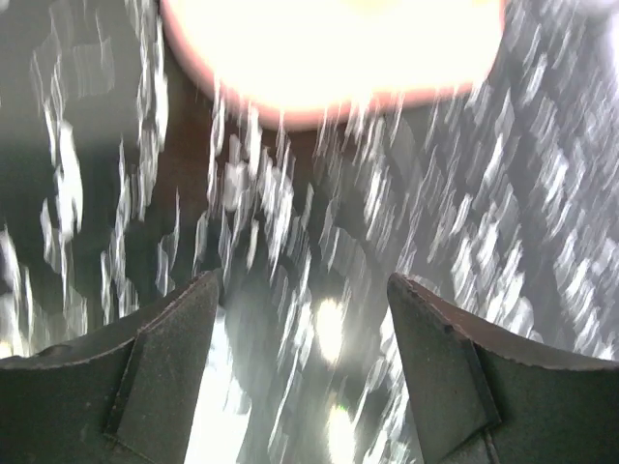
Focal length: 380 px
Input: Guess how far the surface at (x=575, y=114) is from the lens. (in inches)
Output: 21.6
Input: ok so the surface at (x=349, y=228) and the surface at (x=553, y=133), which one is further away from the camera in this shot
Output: surface at (x=553, y=133)
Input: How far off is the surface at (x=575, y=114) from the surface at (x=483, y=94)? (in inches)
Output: 8.2
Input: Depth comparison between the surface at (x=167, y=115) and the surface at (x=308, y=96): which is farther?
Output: surface at (x=308, y=96)
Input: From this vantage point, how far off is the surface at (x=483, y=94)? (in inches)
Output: 17.6
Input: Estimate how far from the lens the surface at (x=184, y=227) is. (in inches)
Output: 10.0
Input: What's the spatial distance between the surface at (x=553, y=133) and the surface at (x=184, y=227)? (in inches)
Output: 19.8
